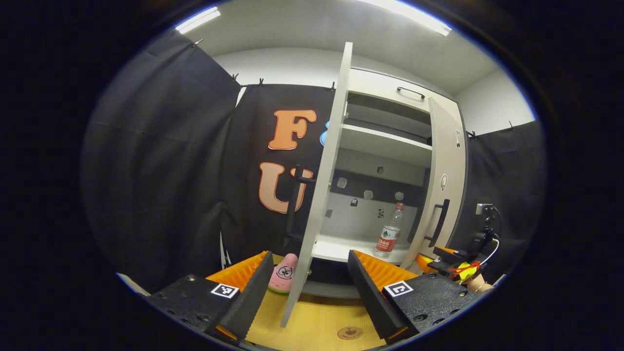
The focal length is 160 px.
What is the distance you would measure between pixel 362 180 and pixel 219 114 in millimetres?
907

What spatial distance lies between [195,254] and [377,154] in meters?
1.140

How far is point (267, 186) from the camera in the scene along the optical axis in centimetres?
87.8

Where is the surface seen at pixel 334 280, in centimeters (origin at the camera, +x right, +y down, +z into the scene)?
(9.8, 48.0, 51.6)

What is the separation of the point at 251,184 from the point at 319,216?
2.587 feet

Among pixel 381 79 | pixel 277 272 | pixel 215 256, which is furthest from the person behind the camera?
pixel 215 256

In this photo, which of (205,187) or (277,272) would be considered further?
(205,187)

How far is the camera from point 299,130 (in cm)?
87.3

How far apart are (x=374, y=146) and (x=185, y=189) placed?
89.5 cm

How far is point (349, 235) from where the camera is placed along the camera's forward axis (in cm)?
67.1

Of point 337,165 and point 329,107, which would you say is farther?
point 329,107

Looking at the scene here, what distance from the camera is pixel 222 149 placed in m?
0.832

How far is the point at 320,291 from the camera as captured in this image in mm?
433

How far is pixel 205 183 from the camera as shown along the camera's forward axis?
2.386ft

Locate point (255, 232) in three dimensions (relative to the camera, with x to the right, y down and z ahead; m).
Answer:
(-0.346, 0.384, 0.887)

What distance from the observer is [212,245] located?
29.08 inches

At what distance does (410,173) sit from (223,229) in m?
1.138

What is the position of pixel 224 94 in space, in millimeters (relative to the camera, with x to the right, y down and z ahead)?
(-544, -600, 734)

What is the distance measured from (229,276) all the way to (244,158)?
89.7 centimetres

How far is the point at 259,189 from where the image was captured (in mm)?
882

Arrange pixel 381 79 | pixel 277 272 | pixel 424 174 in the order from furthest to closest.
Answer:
pixel 424 174, pixel 277 272, pixel 381 79

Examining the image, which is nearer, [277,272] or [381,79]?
[381,79]

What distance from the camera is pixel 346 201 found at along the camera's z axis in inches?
27.25
